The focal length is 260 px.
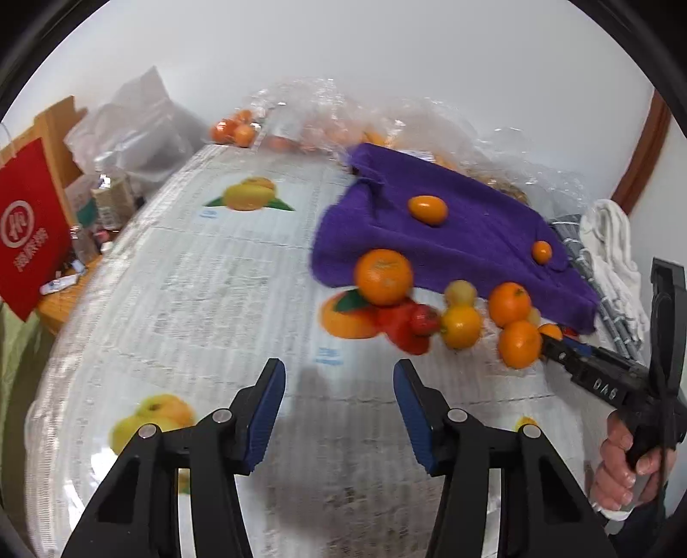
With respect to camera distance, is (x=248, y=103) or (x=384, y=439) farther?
(x=248, y=103)

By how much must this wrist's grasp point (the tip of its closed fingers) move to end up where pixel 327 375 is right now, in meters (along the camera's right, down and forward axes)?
(-0.007, 0.011, 0.021)

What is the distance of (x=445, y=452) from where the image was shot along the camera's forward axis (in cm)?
6.4

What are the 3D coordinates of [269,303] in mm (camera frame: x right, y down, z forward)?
(-47, 4, 174)

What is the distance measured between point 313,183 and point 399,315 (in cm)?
18.7

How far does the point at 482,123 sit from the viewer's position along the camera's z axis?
356 millimetres

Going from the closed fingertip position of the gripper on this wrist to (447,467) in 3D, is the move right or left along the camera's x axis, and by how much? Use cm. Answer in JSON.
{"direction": "right", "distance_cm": 3.2}

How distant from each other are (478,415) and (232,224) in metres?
0.248

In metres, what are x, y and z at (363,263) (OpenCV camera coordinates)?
(0.016, -0.024, 0.181)

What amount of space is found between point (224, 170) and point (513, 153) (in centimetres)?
46.6

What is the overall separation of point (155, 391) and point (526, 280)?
0.993 ft

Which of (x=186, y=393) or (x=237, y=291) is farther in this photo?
(x=237, y=291)

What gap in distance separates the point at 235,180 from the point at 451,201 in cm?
28.0

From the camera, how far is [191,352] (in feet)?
0.457

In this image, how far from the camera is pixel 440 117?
0.335 metres

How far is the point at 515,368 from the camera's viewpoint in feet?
0.570

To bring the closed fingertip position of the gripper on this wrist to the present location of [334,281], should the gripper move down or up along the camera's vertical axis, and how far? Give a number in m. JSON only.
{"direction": "up", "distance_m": 0.047}

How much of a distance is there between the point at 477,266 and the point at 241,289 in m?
0.186

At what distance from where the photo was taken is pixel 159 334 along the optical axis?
14.0 cm

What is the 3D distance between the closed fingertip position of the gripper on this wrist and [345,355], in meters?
0.032

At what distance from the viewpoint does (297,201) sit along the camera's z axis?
9.91 inches

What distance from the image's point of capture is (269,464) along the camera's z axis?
0.112 meters

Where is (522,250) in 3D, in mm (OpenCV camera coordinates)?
(257, -67, 301)

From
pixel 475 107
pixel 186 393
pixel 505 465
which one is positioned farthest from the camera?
pixel 475 107

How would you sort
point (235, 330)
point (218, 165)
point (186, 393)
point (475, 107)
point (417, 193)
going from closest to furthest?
1. point (186, 393)
2. point (235, 330)
3. point (218, 165)
4. point (417, 193)
5. point (475, 107)

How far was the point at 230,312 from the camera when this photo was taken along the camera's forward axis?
163 mm

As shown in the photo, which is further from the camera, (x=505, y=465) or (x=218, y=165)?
(x=218, y=165)
